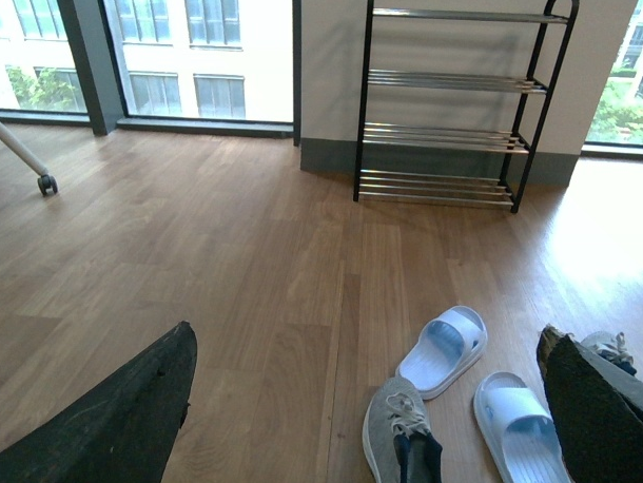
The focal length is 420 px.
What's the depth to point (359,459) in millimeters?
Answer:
609
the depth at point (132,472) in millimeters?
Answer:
75
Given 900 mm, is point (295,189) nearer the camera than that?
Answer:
no
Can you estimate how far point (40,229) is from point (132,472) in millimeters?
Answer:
1341
